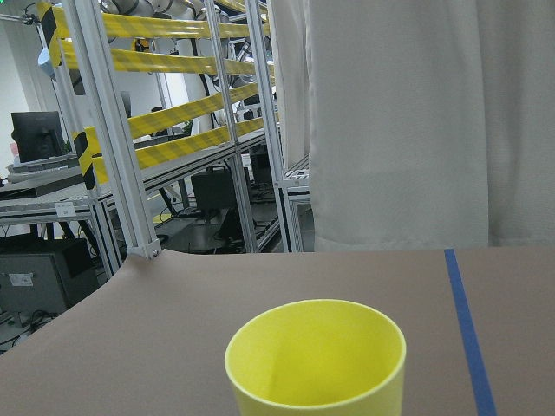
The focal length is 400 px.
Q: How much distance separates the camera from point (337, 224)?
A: 108.8 cm
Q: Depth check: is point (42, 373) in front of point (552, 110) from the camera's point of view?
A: yes
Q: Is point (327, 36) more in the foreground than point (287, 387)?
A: no
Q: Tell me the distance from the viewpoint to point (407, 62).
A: 94.4 cm
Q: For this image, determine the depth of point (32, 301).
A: 191.5 cm
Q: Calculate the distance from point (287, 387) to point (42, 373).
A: 25.6 cm
